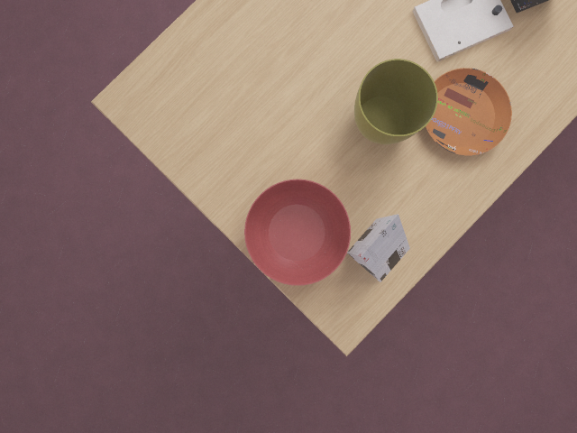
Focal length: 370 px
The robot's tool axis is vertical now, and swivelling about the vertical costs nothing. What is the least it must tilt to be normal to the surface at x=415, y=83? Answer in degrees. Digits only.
85
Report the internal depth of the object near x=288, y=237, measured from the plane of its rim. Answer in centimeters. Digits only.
5.4
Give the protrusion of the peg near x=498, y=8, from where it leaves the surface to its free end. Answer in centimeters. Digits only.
0.8
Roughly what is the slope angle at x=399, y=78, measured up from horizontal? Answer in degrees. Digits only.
83
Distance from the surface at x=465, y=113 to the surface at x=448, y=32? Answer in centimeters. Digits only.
13.0
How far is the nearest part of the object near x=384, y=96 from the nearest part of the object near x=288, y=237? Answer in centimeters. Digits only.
9.7
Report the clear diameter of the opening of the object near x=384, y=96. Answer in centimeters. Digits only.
10.3
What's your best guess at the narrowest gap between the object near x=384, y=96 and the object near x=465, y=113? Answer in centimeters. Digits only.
1.5
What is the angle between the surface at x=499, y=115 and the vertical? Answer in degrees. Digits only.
49
